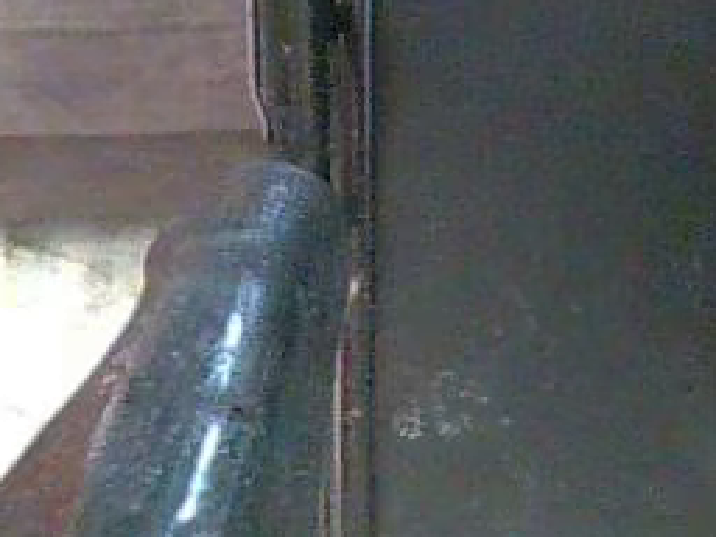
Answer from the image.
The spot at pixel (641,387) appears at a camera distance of 36.4 cm.
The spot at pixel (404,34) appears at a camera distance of 44.7 cm.
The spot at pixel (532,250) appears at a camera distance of 39.3 cm.
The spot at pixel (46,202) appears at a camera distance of 72.9 cm.
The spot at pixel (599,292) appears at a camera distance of 38.3 cm.
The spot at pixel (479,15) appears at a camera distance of 45.1 cm.
